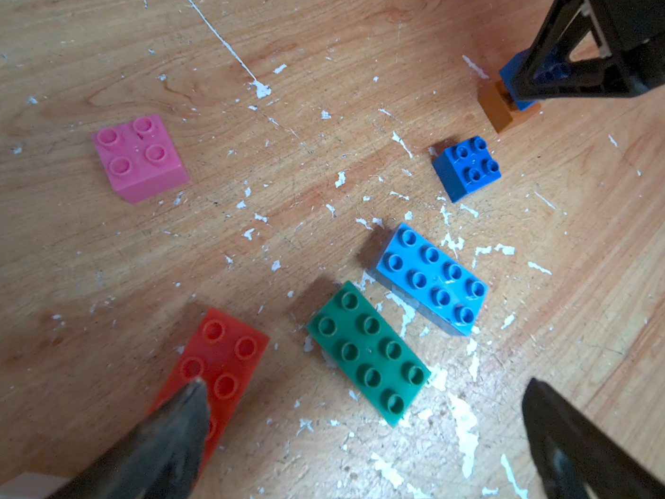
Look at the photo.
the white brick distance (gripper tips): 5 in.
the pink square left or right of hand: Left.
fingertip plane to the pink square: 4 in.
